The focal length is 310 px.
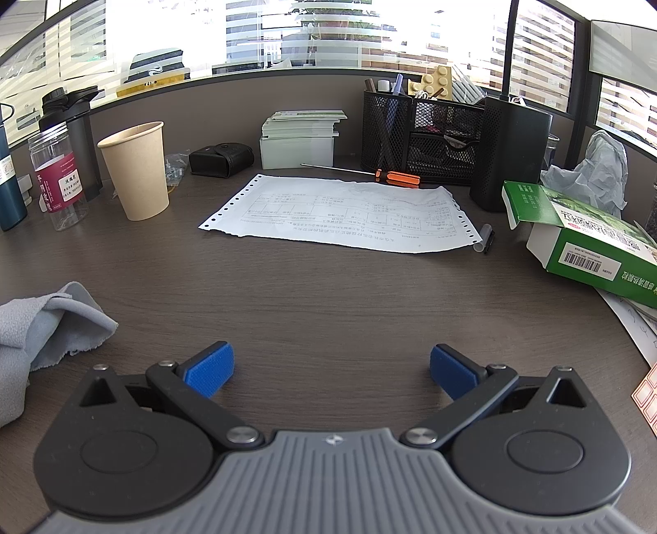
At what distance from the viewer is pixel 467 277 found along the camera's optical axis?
0.207 m

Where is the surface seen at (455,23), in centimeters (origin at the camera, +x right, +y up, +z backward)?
(18.0, 36.3, -30.4)

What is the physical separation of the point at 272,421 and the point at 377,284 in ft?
0.371

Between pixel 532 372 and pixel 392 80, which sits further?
pixel 392 80

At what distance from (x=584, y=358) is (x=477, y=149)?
0.267 meters

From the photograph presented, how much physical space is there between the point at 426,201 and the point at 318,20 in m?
0.292

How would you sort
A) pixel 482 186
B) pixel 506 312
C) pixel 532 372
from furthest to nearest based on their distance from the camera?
pixel 482 186, pixel 506 312, pixel 532 372

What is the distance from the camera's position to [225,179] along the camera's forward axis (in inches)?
13.98

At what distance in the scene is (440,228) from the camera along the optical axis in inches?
10.02

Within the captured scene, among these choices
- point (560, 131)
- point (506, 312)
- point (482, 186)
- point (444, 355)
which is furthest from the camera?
point (560, 131)

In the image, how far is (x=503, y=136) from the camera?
0.804 feet

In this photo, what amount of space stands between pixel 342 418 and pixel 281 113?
1.211ft

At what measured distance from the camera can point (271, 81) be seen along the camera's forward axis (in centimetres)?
35.4

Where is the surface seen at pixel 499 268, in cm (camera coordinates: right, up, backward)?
(13.2, 0.3, -21.6)

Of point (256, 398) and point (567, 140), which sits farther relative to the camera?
point (567, 140)

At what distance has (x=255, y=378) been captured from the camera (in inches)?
5.64

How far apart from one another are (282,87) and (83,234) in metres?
0.317

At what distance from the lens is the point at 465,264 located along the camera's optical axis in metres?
0.219

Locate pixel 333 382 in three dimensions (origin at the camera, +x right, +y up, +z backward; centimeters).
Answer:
(0.1, -5.4, -14.3)

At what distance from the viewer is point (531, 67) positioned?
0.334m

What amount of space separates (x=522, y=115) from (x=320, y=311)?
266 millimetres

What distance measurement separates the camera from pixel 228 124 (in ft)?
1.259

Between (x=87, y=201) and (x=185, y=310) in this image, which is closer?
(x=185, y=310)
